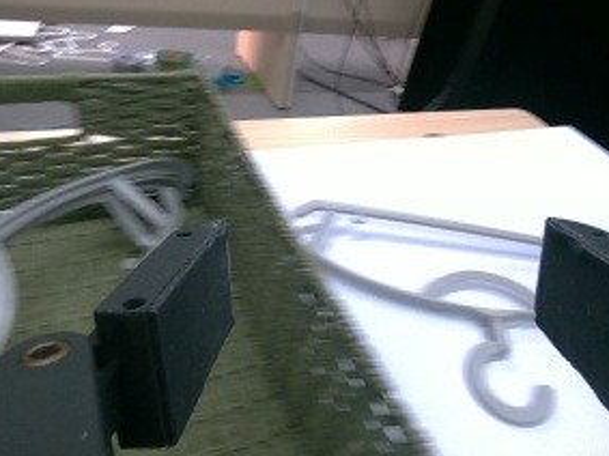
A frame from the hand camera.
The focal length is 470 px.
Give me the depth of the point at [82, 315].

~0.33 metres

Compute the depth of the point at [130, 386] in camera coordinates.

~0.07 metres

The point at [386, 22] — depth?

~1.83 metres

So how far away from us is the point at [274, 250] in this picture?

~0.27 metres

